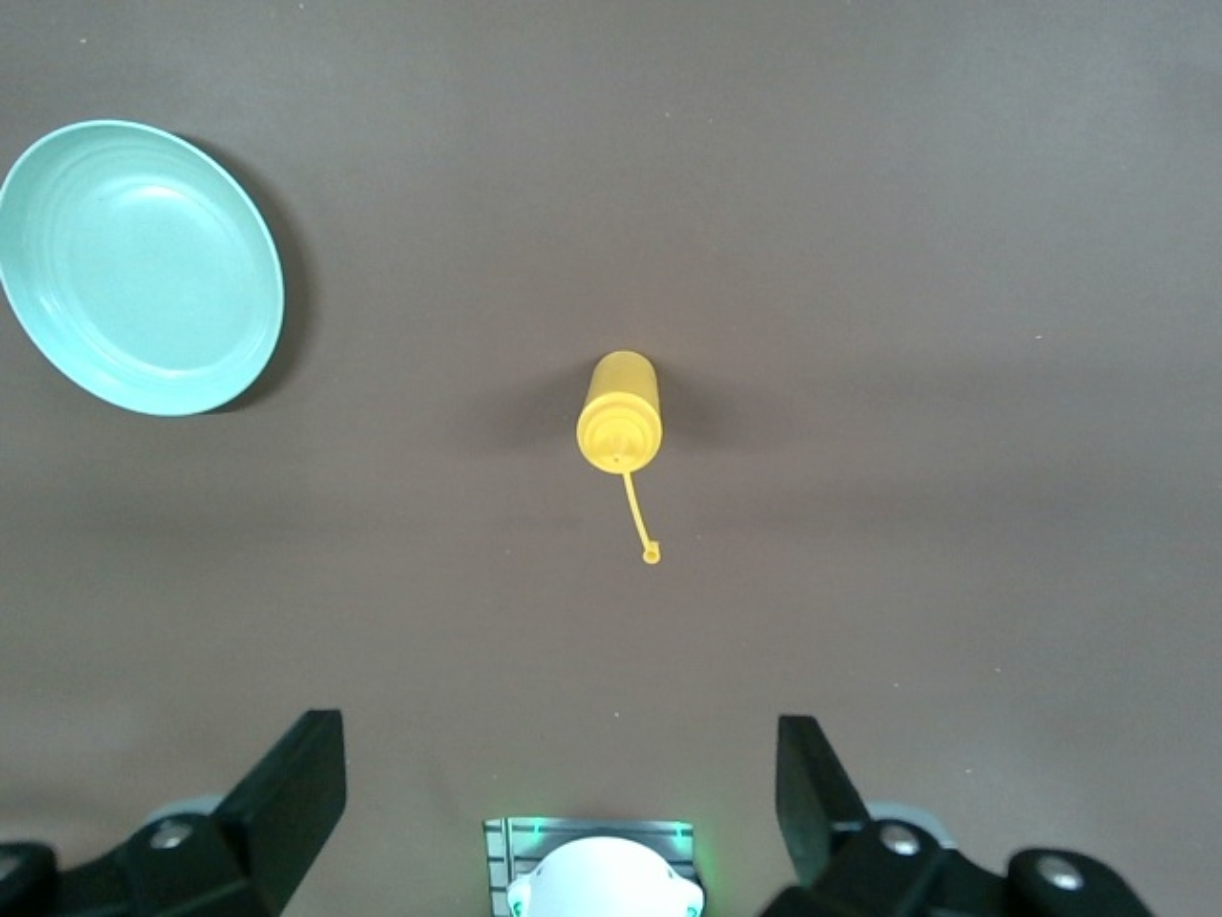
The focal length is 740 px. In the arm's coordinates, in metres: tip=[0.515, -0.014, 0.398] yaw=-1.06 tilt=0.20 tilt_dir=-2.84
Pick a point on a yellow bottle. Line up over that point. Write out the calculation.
Yellow bottle: at (621, 415)
Spot straight below the gripper: (610, 427)
Gap right in the picture ≈ 0.006 m
Gap up in the picture ≈ 0.006 m
Picture right, in the arm's axes = (cos(yaw), sin(yaw)) = (cos(-1.06), sin(-1.06)) = (0.489, -0.872)
Picture up, in the arm's axes = (-sin(yaw), cos(yaw)) = (0.872, 0.489)
Move = gap right × picture right + gap up × picture up = 0.006 × (0.489, -0.872) + 0.006 × (0.872, 0.489) = (0.008, -0.002) m
New position = tip + move = (0.515, -0.014) + (0.008, -0.002) = (0.523, -0.016) m
Length of the move = √(0.008² + (-0.002)²) = 0.008 m
Lined up to begin with (within 0.02 m)? 0.008 < 0.02, so yes
